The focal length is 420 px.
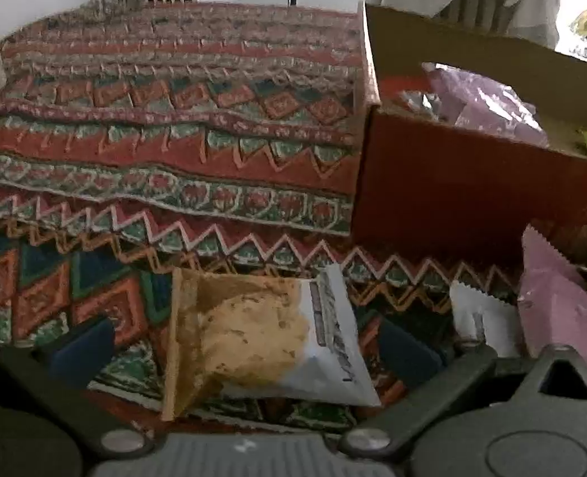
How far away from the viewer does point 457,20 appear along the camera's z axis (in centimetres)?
99.9

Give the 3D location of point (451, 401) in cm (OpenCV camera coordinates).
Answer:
(3.2, 3.2, 7.5)

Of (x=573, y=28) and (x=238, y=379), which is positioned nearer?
(x=238, y=379)

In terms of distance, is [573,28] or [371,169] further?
[573,28]

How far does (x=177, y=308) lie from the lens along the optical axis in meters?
0.150

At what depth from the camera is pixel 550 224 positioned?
18.1cm

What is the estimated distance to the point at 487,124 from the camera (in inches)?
7.82

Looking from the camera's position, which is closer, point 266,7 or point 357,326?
point 357,326

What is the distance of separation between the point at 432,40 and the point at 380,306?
0.897ft

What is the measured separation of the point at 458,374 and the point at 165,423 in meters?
0.100

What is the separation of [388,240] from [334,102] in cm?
15.9

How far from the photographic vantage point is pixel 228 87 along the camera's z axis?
1.071 ft

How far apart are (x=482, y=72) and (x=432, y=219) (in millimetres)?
243

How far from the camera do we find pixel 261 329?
5.32 inches

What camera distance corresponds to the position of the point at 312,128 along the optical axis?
28.5cm

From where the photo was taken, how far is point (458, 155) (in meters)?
0.164

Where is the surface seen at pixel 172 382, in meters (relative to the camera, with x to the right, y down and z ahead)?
(-0.039, 0.048, 0.129)
